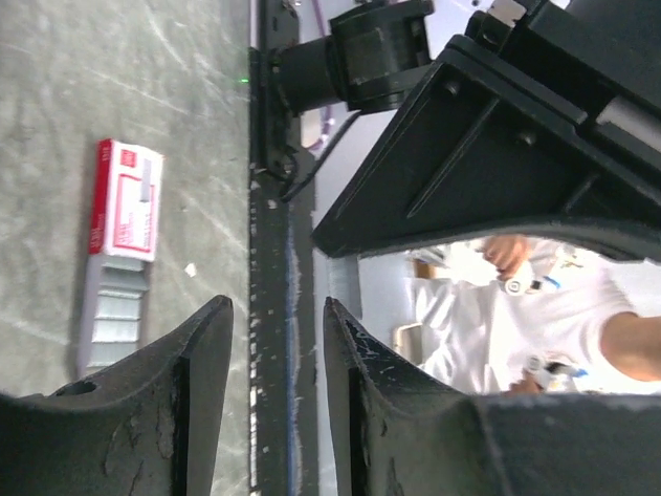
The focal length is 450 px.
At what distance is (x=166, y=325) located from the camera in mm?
294

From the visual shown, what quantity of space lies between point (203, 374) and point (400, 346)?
0.651 meters

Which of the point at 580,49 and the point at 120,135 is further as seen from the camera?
the point at 120,135

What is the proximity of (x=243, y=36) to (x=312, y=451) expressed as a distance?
0.407 m

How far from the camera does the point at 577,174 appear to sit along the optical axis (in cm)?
15.3

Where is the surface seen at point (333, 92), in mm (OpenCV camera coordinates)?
(2, -144, 421)

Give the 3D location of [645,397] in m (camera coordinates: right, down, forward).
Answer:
(0.024, 0.011, 0.036)

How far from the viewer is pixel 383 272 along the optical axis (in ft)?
2.398

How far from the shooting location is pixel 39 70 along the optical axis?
22.7cm

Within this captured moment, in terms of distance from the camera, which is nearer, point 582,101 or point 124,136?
point 582,101

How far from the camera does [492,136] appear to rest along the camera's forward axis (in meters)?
0.157

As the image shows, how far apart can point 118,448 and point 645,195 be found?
0.152 meters

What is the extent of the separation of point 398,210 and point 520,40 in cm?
6.4

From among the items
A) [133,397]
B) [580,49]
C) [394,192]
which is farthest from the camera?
[394,192]

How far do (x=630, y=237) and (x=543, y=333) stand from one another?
42.57 inches

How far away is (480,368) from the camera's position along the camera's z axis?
1.132m

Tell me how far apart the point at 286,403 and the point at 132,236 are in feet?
0.780

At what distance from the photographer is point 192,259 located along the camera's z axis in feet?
1.058

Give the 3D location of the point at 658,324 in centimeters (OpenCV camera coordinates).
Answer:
(67.5, 15.8, 97.9)

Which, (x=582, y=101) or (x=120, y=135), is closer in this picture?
(x=582, y=101)

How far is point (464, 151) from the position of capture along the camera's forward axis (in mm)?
159

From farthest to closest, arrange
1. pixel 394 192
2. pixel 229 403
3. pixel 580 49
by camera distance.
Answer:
pixel 229 403, pixel 394 192, pixel 580 49

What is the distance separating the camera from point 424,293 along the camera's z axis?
3.816 feet
